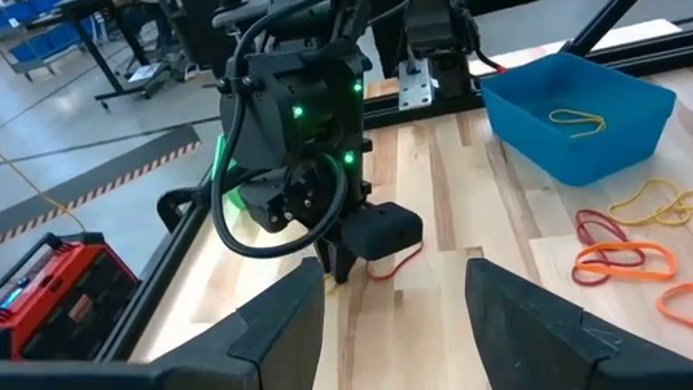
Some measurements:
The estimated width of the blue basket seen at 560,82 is 20.5 centimeters.
